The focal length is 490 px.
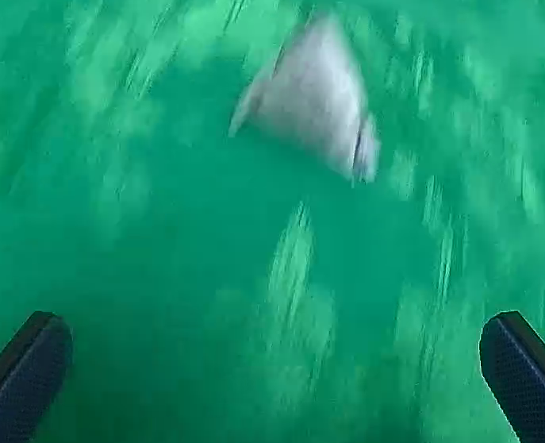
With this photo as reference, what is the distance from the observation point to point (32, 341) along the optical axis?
3.76 inches

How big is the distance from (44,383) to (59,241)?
81 millimetres

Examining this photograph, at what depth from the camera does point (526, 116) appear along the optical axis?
204mm

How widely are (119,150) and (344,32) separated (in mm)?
123

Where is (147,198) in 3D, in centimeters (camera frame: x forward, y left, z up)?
(17.9, 4.7, 0.8)

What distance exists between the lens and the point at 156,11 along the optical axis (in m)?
0.235

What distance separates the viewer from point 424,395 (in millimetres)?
144

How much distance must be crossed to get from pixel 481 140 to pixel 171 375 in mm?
154

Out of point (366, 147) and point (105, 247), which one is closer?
point (105, 247)

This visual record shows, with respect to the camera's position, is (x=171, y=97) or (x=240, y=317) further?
(x=171, y=97)

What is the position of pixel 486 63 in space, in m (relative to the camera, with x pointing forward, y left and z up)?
(0.221, -0.109, 0.078)

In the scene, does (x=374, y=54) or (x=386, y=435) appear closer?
(x=386, y=435)

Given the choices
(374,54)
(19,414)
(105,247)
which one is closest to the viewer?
(19,414)

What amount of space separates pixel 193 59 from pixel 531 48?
0.182 metres

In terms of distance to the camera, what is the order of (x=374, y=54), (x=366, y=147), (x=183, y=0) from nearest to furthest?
(x=366, y=147), (x=374, y=54), (x=183, y=0)

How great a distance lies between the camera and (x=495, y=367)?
0.104m

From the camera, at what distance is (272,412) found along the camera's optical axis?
5.58 inches

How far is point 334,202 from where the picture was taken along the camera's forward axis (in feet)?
0.589

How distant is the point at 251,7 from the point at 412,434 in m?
0.211

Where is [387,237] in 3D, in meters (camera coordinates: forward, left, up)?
(0.173, -0.041, -0.006)

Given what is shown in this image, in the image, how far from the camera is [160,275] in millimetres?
164

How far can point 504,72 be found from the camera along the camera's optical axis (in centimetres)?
21.8

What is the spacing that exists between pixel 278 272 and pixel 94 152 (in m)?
0.090
